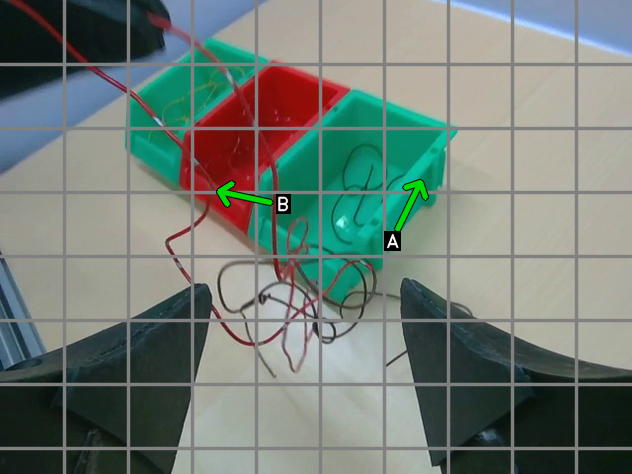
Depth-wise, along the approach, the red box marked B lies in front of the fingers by 0.216 m.
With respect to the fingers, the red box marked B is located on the left.
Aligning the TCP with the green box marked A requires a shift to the right.
